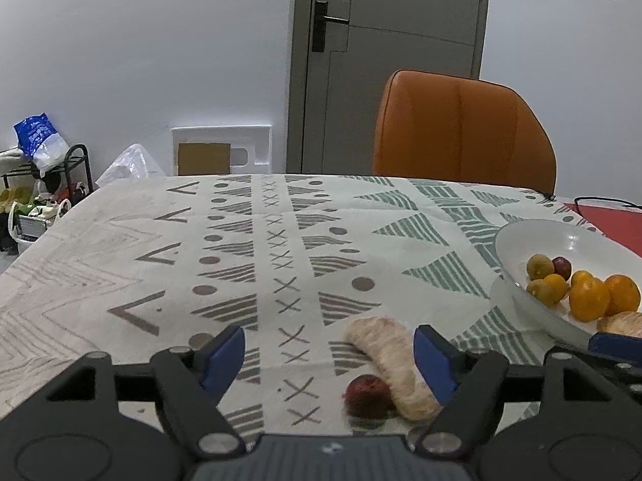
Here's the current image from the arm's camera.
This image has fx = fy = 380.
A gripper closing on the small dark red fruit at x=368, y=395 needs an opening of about 0.03 m.
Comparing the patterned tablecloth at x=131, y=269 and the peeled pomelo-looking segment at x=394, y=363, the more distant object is the patterned tablecloth.
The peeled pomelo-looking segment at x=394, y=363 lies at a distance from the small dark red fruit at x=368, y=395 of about 0.03 m.
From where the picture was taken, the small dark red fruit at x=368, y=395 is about 0.20 m away.
